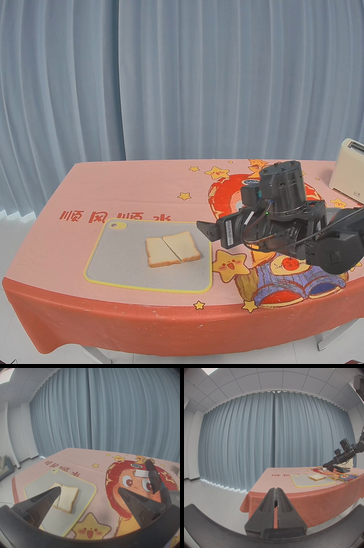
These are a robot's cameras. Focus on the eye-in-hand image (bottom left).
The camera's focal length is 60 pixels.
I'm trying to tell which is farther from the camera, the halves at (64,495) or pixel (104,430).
Pixel (104,430)

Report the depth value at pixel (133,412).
58 cm

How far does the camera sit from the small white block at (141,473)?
20 cm

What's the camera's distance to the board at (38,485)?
19 cm

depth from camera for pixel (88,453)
47 cm

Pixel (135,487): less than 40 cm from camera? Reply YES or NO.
YES

